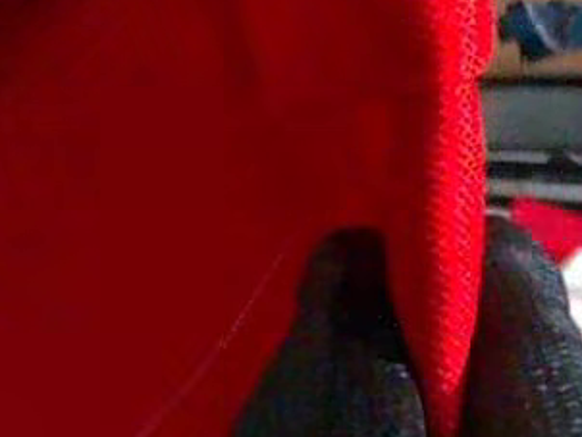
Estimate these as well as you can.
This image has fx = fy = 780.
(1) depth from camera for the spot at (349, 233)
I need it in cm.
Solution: The spot at (349, 233) sits about 7.2 centimeters away.
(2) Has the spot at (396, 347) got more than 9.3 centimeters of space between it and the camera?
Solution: nope
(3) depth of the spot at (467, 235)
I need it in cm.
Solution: Depth: 6.4 centimeters.
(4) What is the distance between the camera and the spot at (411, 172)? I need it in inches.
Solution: Somewhere near 2.5 inches.
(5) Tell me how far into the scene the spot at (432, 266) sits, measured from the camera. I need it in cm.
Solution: About 6.3 centimeters from the camera.
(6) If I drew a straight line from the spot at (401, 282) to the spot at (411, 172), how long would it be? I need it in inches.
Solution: My estimate is 0.4 inches.
